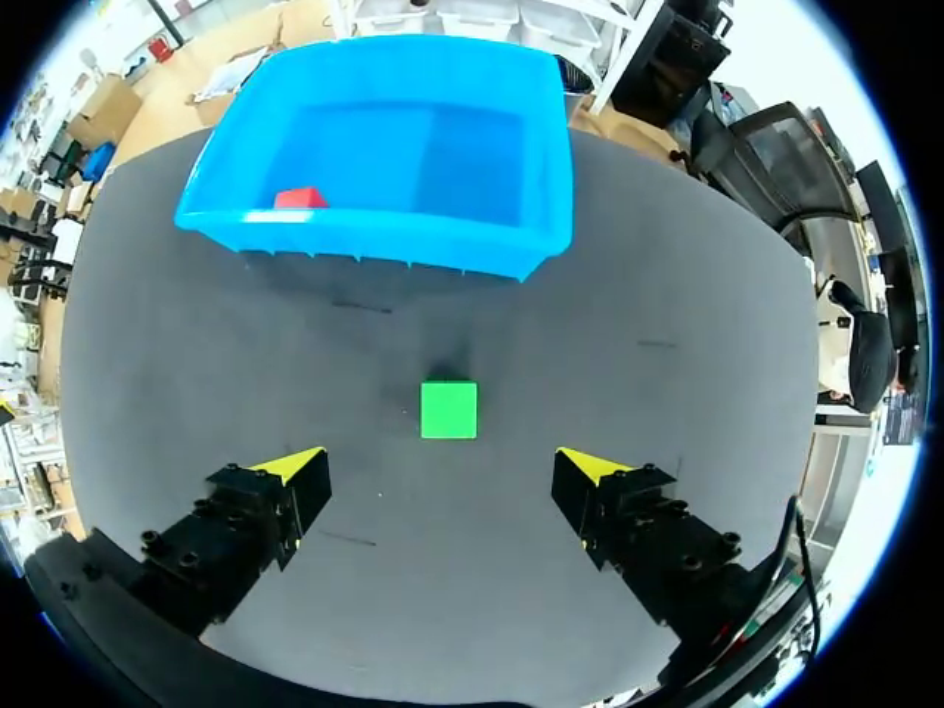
Along the viewing direction, how far away is the blue plastic box near (431, 140)? Use inches.
Answer:
Looks like 7.8 in.
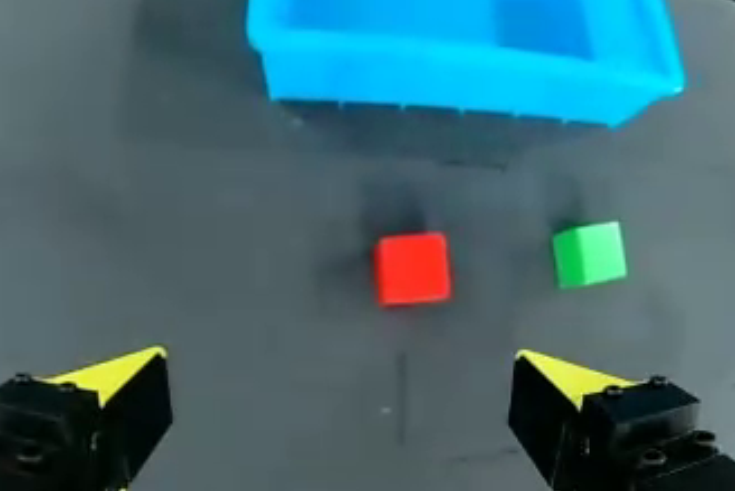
Along the viewing direction, how far away is the red cube near (413, 263)? Use inches.
Answer:
Looks like 8.3 in.
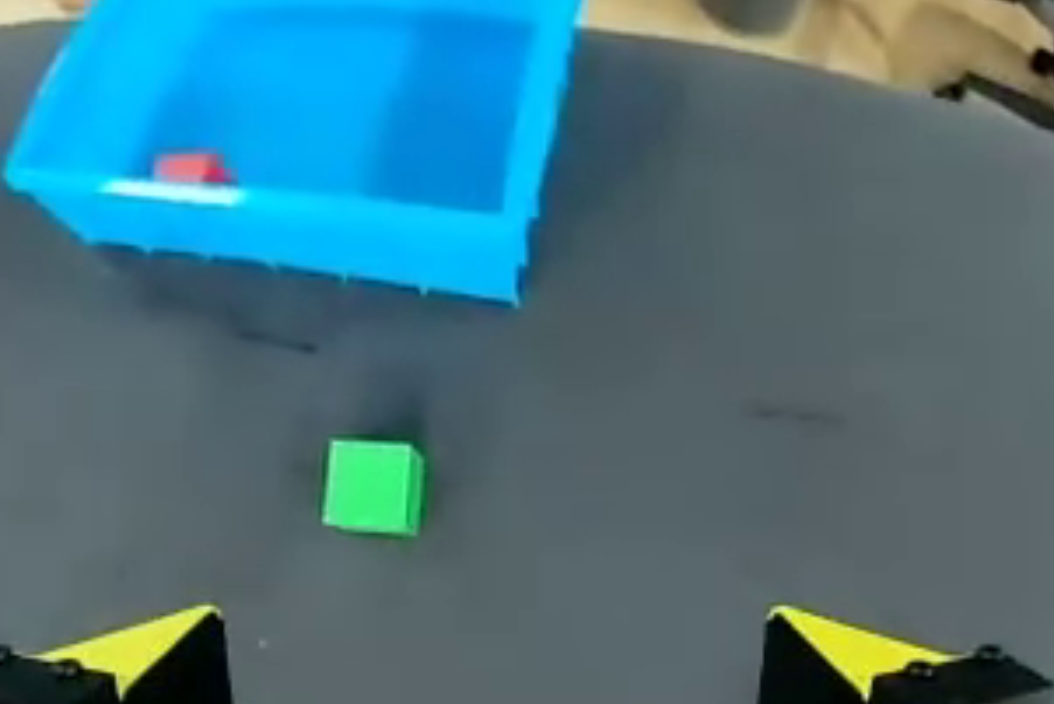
Along the viewing direction, how far away is the blue plastic box near (362, 54)? Use inches.
Answer:
Looks like 13.2 in.
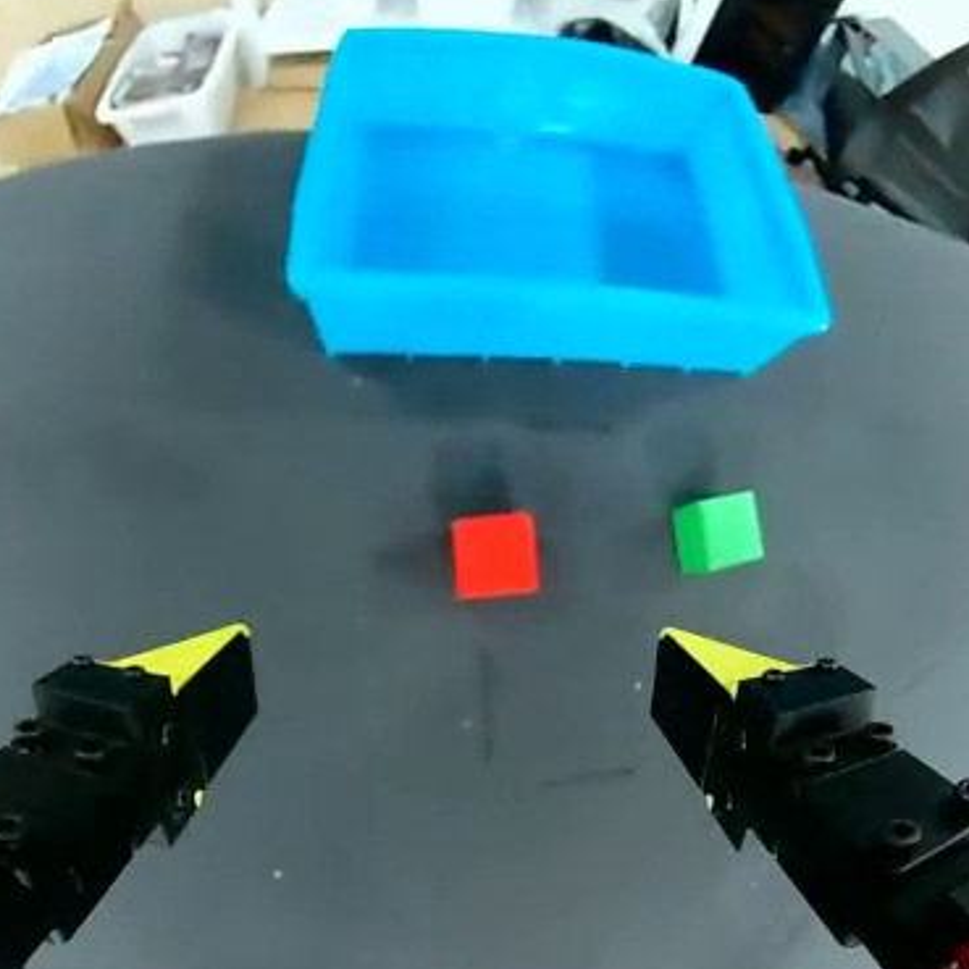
Along the viewing direction, how far away is the green cube near (720, 531)? Use inches.
Answer:
Looks like 8.5 in.
